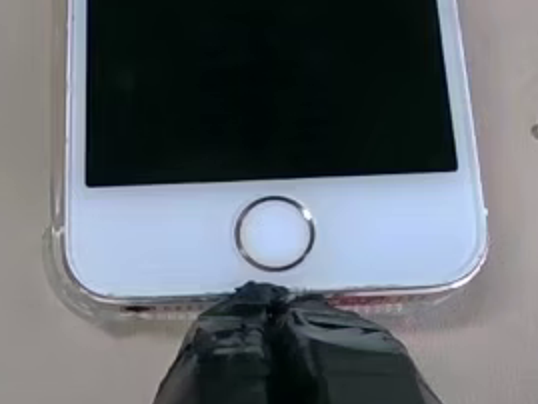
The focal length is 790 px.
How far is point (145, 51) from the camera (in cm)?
12.2
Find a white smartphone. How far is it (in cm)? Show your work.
Pixel: (269, 125)
Edge pixels: (67, 45), (461, 45)
Apparent size = 461 − 67 = 394 px
Real size ≈ 6.1 cm
Distance = focal length × real size ÷ apparent size = 790 × 6.1 ÷ 394 = 12.2 cm
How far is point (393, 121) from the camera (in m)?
0.117
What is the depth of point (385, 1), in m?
0.122
